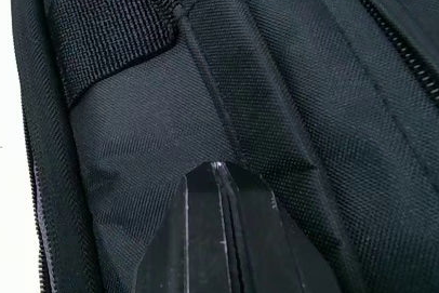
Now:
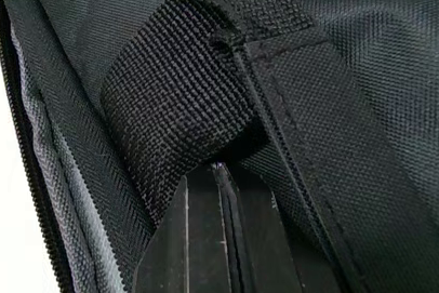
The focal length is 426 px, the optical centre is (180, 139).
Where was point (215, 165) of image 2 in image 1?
on the gripper
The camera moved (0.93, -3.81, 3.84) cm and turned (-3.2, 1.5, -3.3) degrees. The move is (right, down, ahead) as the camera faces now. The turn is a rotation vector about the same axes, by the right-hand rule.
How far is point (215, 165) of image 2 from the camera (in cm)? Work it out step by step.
In image 1: it moves with the camera, so can't triangulate
Depth ≈ 9.0 cm
